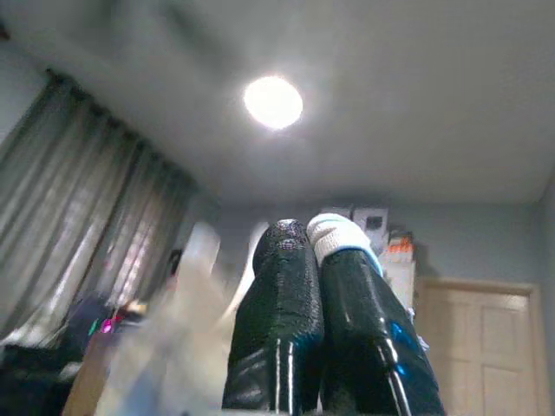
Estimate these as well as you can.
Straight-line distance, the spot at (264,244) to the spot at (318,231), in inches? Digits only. 0.6
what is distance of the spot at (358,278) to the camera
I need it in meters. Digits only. 0.069
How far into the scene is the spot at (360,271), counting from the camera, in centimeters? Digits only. 7.0
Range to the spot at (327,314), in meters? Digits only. 0.066
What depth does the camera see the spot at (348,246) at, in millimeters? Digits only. 78
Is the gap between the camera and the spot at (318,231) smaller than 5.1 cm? No.
